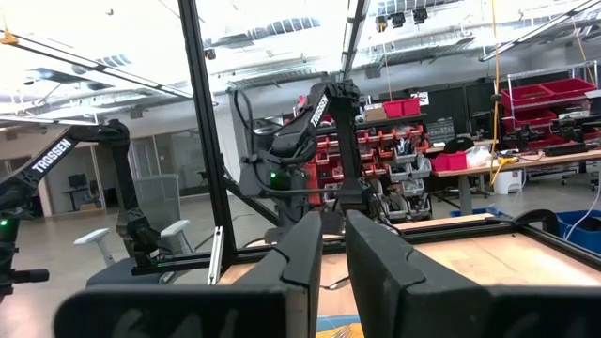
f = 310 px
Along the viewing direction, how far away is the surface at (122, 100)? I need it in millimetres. 4385 millimetres
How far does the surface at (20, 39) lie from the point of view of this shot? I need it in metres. 2.954 metres
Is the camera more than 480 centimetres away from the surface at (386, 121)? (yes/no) no
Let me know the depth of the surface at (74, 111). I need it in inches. 170.8 inches
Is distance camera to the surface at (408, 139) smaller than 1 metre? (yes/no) no
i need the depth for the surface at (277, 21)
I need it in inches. 133.2 inches
